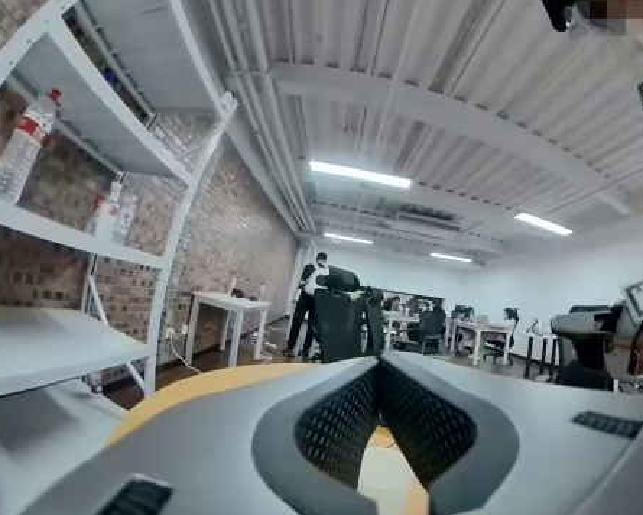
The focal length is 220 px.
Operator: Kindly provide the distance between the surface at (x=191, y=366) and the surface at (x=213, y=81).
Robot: about 257.6 cm
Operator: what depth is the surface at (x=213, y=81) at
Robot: about 156.6 cm
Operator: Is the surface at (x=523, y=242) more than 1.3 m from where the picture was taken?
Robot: yes
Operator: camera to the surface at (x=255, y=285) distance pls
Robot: about 371.7 cm
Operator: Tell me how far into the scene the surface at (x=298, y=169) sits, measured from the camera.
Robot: about 336.9 cm
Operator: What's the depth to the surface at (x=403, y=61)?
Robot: about 134.1 cm
